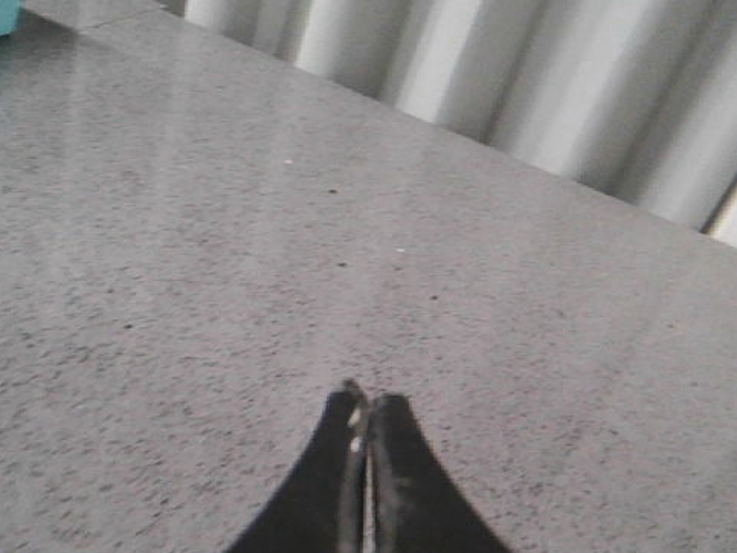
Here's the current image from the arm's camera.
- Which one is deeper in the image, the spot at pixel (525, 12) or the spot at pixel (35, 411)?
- The spot at pixel (525, 12)
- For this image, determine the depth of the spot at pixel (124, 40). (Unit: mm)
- Around 633 millimeters
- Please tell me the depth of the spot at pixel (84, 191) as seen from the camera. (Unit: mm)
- Around 432 millimeters
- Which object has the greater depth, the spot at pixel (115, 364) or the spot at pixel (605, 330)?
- The spot at pixel (605, 330)
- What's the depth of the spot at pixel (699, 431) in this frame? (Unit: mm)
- Around 420 millimeters
